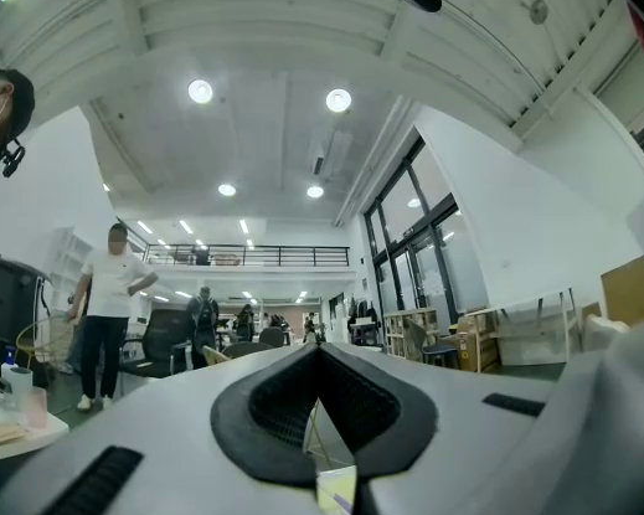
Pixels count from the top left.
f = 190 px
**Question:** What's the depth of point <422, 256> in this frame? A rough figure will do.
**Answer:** The estimated depth of point <422, 256> from the camera is 391 cm.

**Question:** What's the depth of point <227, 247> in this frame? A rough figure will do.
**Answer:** The estimated depth of point <227, 247> from the camera is 596 cm.

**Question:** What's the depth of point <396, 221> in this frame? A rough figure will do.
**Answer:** The estimated depth of point <396, 221> from the camera is 479 cm.

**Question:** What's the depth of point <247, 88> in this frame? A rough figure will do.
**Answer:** The estimated depth of point <247, 88> from the camera is 296 cm.

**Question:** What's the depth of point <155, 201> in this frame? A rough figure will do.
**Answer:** The estimated depth of point <155, 201> from the camera is 538 cm.

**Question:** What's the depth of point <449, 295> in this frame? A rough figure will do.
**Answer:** The estimated depth of point <449, 295> from the camera is 308 cm.

